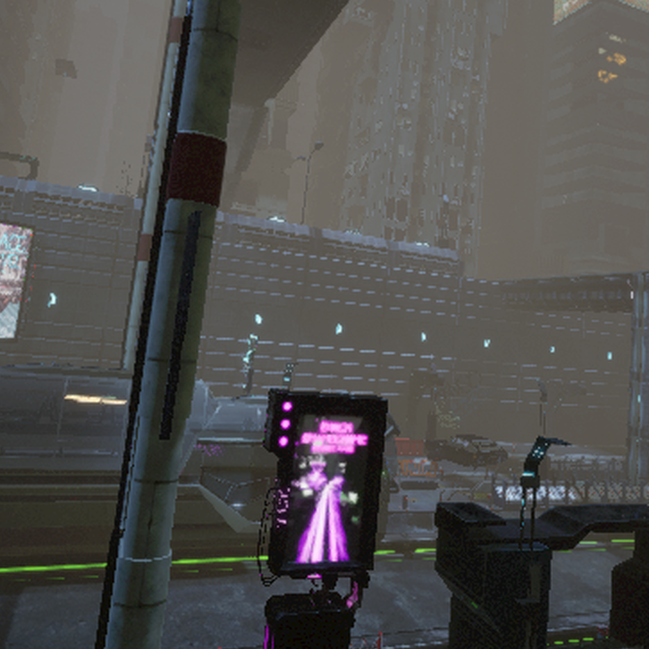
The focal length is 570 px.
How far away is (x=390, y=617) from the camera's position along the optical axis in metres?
18.3

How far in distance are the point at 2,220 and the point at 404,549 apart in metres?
26.3

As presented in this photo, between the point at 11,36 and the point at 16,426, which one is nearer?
the point at 16,426

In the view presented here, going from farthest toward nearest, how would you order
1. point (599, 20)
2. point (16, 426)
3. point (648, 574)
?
point (599, 20)
point (16, 426)
point (648, 574)

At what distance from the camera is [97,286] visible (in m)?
34.3

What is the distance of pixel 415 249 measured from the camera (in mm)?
41956

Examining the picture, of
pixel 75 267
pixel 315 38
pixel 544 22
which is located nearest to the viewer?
pixel 315 38

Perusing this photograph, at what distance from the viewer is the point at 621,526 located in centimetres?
1301

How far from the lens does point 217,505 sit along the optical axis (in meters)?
19.3

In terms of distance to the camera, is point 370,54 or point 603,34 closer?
point 370,54

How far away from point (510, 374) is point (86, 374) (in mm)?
33688

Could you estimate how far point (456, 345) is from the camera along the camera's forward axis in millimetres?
42827

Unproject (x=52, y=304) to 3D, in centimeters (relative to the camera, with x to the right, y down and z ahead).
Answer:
(-1567, -134, 3357)

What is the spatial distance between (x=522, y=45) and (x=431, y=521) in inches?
2854

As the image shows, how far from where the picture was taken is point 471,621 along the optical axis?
1254 centimetres

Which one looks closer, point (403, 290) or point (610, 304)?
point (610, 304)

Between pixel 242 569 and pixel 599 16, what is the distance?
74.4 m

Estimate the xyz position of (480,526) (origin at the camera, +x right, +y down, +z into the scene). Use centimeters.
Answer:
(309, 390, 1176)

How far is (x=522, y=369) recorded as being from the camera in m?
44.6

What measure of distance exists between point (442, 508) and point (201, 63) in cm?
986

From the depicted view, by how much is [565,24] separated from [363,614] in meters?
78.8

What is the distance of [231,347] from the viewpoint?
121 ft

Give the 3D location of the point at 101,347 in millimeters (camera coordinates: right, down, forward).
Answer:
(-13117, 1149, 34434)
